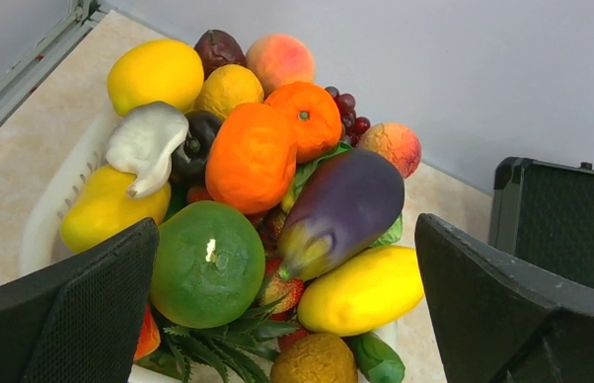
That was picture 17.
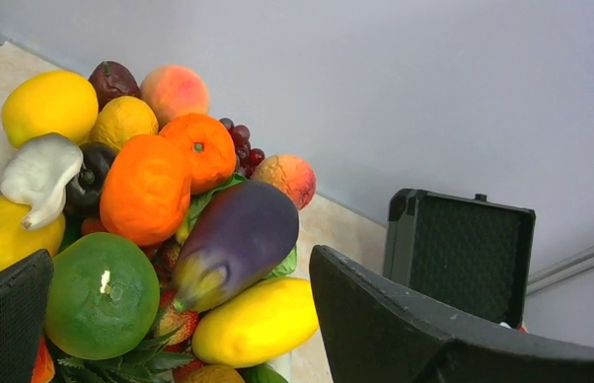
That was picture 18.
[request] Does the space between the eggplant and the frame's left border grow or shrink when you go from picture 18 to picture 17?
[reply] Grow.
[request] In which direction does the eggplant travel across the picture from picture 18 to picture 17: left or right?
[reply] Right.
